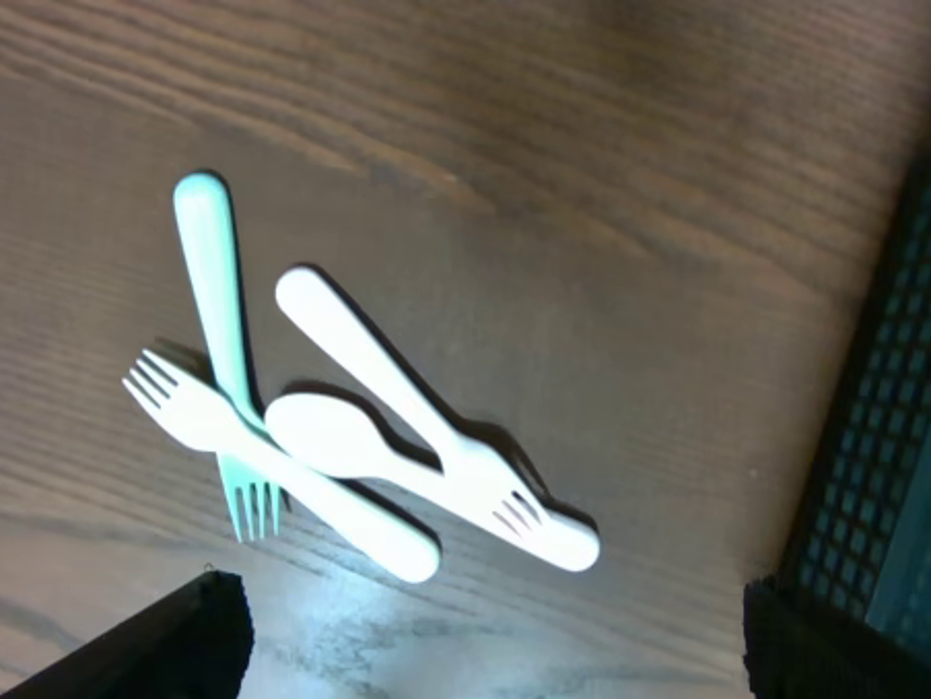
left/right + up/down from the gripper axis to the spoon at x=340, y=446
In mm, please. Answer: You'd move 65 millimeters to the left and 87 millimeters down.
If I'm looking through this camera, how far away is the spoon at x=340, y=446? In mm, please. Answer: Maybe 294 millimeters.
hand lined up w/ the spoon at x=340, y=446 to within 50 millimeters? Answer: no
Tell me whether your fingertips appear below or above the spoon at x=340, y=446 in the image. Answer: The fingertips appear below the spoon at x=340, y=446 in the image.
